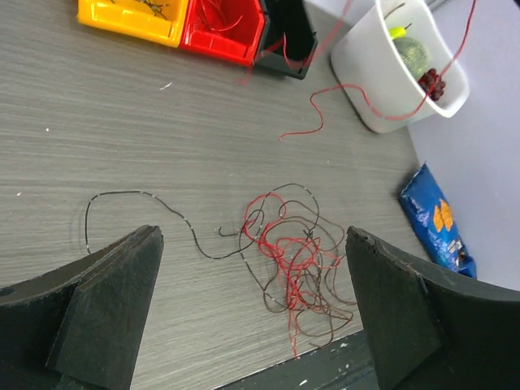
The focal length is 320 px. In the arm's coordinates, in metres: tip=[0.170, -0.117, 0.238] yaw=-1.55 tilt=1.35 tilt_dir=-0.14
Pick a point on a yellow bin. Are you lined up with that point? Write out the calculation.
Yellow bin: at (156, 20)
Where the gripper would land, going straight down: (122, 291)
Error right in the picture ≈ -0.026 m, ignoring height (the point only appears right of the landing spot because of the viewpoint)
Error up in the picture ≈ 0.314 m
Picture right, in the arm's axes = (cos(yaw), sin(yaw)) = (cos(-1.55), sin(-1.55)) = (0.021, -1.000)
Picture up, in the arm's axes = (-sin(yaw), cos(yaw)) = (1.000, 0.021)
Move = error right × picture right + error up × picture up = -0.026 × (0.021, -1.000) + 0.314 × (1.000, 0.021) = (0.313, 0.033) m
New position = tip + move = (0.170, -0.117) + (0.313, 0.033) = (0.483, -0.084) m
Length of the move = √(0.313² + 0.033²) = 0.315 m
Lined up (within 0.02 m)? 0.315 ≥ 0.02, so no
